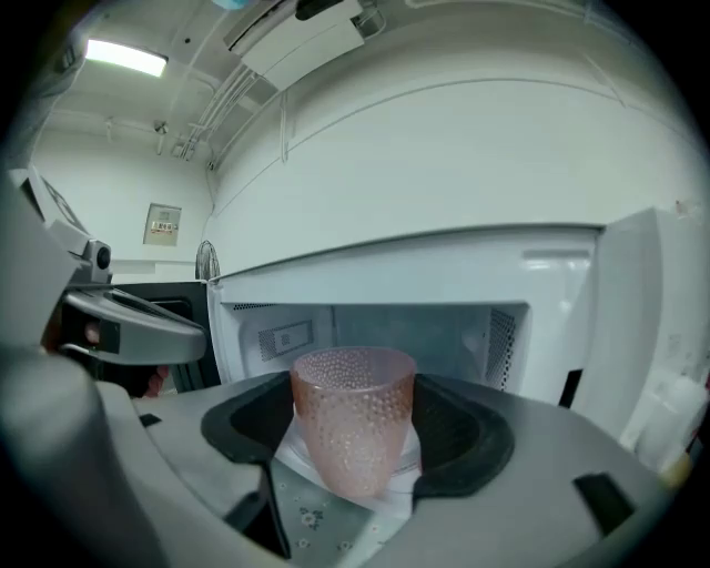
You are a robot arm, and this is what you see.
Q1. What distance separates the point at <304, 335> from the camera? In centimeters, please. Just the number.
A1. 34.6

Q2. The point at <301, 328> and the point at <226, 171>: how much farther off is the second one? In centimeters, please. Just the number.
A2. 124.7

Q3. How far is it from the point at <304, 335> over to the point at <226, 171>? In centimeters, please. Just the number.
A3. 255.8

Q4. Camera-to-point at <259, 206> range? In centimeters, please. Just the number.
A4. 119.2

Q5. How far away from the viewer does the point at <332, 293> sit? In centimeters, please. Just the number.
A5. 9.2

